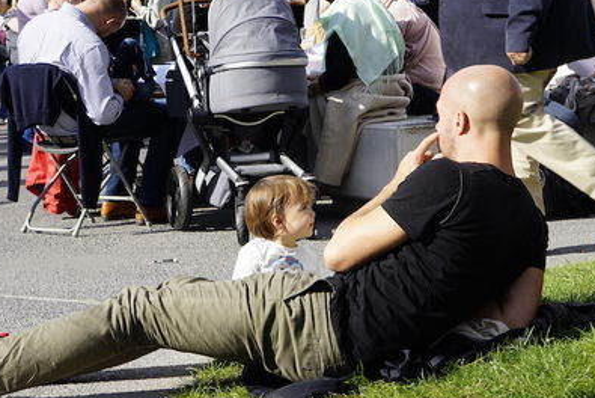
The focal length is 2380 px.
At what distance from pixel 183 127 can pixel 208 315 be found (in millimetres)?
8735

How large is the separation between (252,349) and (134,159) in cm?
937

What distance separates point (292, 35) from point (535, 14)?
454 cm

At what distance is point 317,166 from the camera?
16.4 meters

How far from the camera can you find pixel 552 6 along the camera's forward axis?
11404 mm

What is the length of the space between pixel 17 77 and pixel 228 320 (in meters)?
7.61

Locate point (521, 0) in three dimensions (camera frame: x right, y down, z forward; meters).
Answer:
(1.03, -0.90, 10.89)

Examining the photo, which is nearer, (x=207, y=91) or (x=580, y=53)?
(x=580, y=53)

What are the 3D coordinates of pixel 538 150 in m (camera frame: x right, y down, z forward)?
(1.12, -0.23, 11.05)

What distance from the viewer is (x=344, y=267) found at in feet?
25.9

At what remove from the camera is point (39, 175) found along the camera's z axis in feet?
56.6

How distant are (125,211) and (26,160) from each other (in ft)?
32.8

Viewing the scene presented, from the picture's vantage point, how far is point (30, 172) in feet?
56.8

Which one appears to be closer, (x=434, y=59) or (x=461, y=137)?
(x=461, y=137)

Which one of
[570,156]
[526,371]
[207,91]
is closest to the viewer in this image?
[526,371]

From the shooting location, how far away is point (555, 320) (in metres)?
8.56

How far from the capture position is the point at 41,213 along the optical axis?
59.8ft

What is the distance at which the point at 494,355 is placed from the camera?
26.0 ft

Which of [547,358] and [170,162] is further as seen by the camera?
[170,162]

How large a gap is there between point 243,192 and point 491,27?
374cm

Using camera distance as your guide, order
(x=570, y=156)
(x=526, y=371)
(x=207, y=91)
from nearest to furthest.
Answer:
(x=526, y=371)
(x=570, y=156)
(x=207, y=91)

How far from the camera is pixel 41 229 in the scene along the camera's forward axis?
15.8 m

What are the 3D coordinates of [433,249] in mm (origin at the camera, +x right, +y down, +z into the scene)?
(429, 160, 7541)
